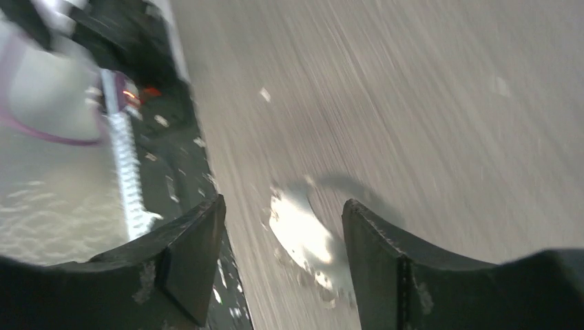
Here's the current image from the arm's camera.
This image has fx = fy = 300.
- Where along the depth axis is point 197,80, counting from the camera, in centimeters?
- around 43.1 cm
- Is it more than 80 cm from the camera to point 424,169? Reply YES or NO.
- NO
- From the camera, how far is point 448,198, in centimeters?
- around 33.5 cm
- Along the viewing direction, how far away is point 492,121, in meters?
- around 0.349 m
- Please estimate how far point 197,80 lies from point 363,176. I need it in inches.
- around 10.6 in
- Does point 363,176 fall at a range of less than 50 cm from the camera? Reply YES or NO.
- YES
